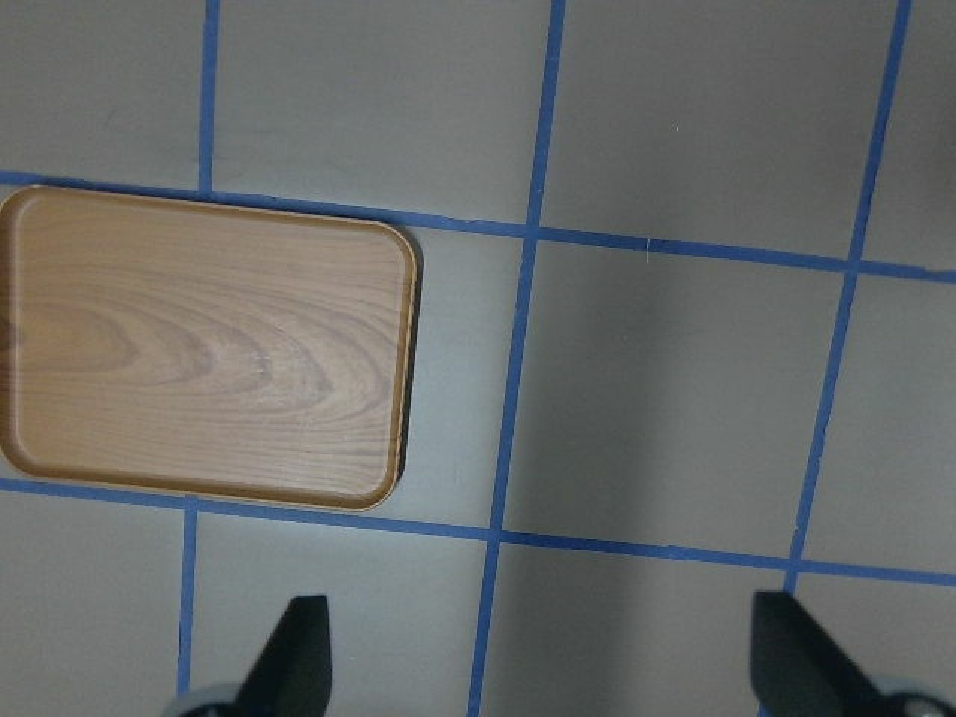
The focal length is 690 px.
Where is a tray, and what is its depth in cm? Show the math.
Location: (194, 347)
Edge pixels: (185, 492), (214, 206)
Span in pixels = sqrt((214 - 185)^2 + (492 - 206)^2) = 287 px
Real span ≈ 22.4 cm
Distance from the camera = focal length * real span / span in pixels = 690 * 22.4 / 287 = 53.9 cm
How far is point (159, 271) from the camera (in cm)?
51.6
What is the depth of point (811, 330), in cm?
52.4
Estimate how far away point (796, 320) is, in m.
0.52
